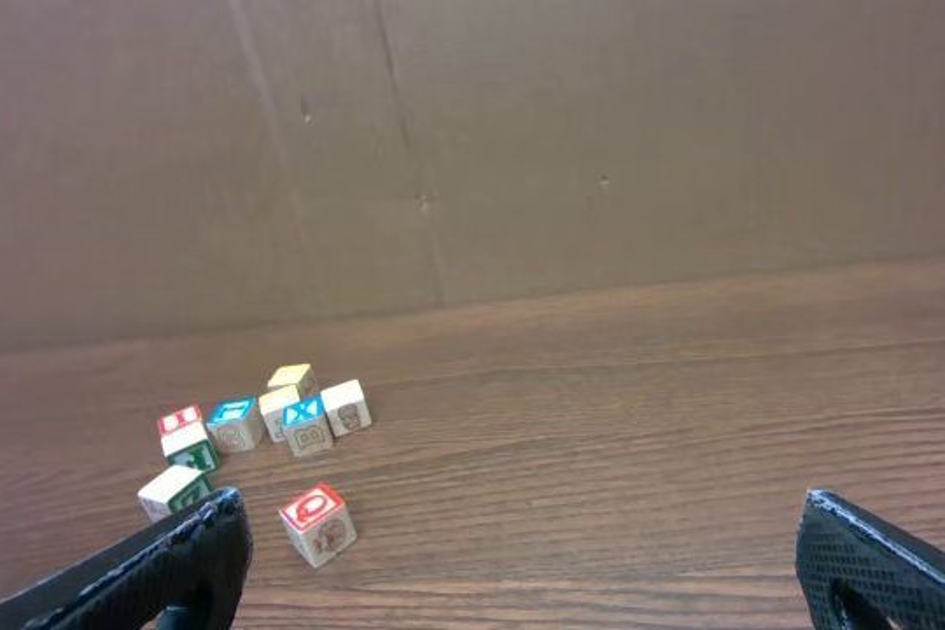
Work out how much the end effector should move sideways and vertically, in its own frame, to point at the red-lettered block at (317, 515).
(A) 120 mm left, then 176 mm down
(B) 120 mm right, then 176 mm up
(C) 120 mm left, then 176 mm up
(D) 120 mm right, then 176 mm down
(A) 120 mm left, then 176 mm down
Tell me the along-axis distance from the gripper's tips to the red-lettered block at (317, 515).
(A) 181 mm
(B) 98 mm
(A) 181 mm
